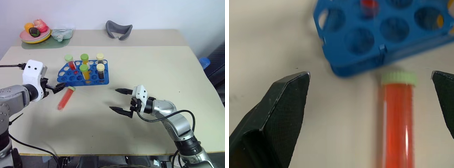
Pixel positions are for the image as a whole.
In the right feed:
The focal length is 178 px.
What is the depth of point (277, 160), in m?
0.062
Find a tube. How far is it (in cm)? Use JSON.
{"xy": [397, 126], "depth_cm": 15.9}
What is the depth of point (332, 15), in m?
0.185
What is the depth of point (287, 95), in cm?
7.2
